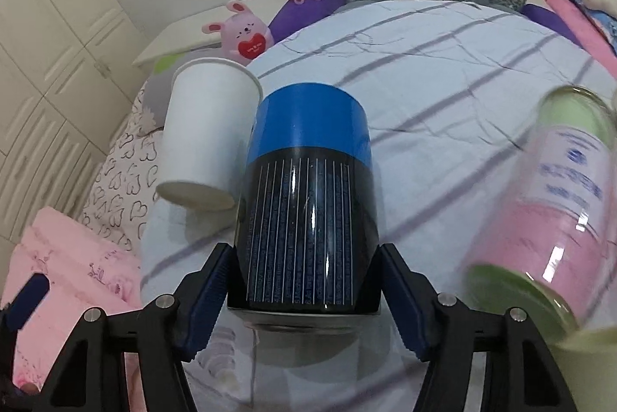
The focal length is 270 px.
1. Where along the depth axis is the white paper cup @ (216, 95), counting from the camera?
15.8 cm
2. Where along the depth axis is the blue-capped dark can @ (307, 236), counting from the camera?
9.3 cm
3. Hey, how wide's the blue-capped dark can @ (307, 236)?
5.7 cm
